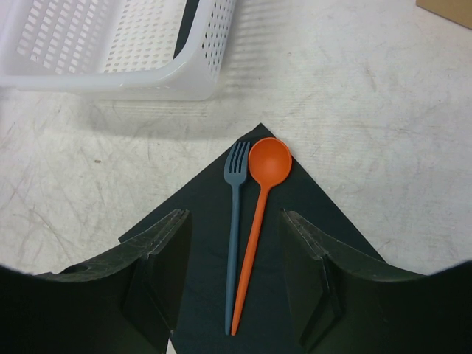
What's the fingertip-to-target distance if the target is the orange spoon at (259, 221) in millimeters? Answer: 119 mm.
How far forward must the end effector still travel before its fingertips draw level with the slate-blue fork at (236, 221) in millimeters? Answer: 60 mm.
How far is the slate-blue fork at (236, 221) laterally from where the fingertips are in millimeters? Answer: 5 mm right.
Is the napkin at (271, 234) sitting left or right of the fingertips? Answer: Right.
How far does the arm still need to advance before the fingertips are even with the napkin at (271, 234) in millimeters? Answer: 46 mm.
